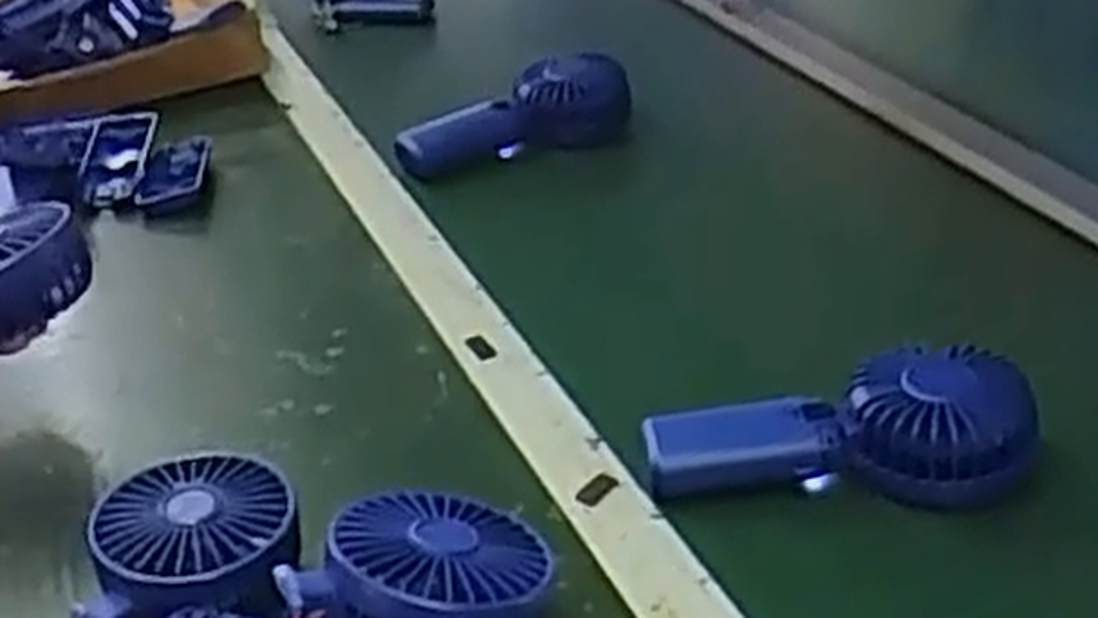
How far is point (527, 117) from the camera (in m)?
1.052
